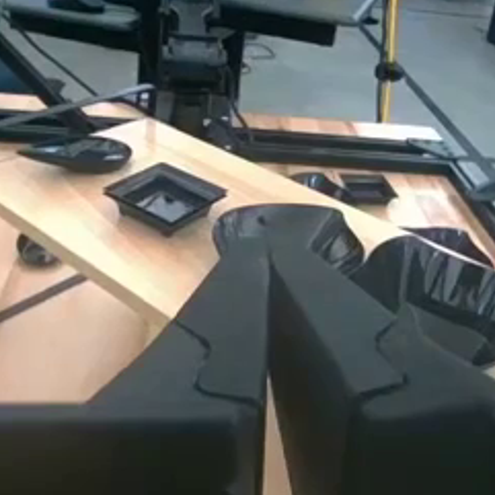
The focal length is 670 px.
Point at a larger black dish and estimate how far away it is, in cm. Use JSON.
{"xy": [471, 307], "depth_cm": 36.1}
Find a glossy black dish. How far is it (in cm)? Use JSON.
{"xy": [89, 155], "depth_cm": 51.4}
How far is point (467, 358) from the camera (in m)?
0.350
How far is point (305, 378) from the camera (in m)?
0.079
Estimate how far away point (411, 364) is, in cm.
6.5
